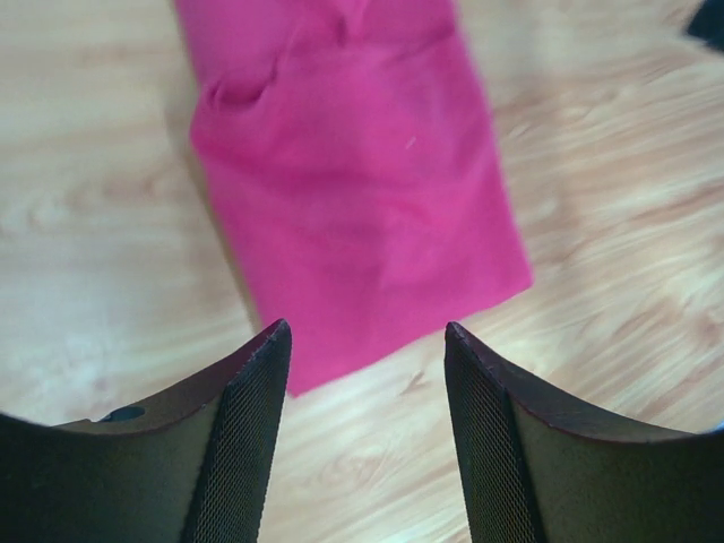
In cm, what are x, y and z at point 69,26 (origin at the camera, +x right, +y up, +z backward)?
(-14.8, 12.2, -21.5)

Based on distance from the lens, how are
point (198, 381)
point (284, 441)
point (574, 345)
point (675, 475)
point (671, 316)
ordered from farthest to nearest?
point (671, 316), point (574, 345), point (284, 441), point (198, 381), point (675, 475)

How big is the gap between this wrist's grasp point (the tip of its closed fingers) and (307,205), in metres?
0.123

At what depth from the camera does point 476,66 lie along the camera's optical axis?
1.030 ft

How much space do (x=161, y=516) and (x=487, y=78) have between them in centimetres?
33.2

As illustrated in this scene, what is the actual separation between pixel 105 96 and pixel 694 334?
1.779 feet

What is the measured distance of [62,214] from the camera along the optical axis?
22.1 cm

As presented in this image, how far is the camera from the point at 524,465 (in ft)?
0.242

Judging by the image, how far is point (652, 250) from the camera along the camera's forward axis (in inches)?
16.15

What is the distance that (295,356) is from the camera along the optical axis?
0.846 feet

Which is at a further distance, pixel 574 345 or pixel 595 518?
pixel 574 345

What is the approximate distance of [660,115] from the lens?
1.309ft

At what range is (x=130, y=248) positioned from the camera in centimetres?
23.5

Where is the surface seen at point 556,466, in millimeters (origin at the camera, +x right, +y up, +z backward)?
(26, -27, -62)

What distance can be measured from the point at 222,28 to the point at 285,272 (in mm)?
133

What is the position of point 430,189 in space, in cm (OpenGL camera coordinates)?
(3.9, 5.4, -28.2)

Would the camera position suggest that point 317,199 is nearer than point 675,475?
No

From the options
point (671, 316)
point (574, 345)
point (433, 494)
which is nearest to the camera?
point (433, 494)

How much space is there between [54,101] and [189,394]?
20.8 cm

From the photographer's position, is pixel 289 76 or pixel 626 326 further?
pixel 626 326

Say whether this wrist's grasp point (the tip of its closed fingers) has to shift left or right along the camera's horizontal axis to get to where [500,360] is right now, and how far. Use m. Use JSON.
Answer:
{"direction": "right", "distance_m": 0.034}

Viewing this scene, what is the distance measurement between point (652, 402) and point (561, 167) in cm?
25.7

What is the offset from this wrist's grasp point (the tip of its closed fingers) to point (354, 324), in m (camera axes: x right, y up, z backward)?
(-0.008, -0.009, -0.116)

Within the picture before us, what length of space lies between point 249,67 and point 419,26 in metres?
0.127

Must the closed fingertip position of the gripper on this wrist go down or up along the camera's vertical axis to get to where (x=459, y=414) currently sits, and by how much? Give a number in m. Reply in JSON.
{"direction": "down", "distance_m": 0.019}

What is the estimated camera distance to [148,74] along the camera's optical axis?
0.231 meters

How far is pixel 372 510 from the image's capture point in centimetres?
31.0
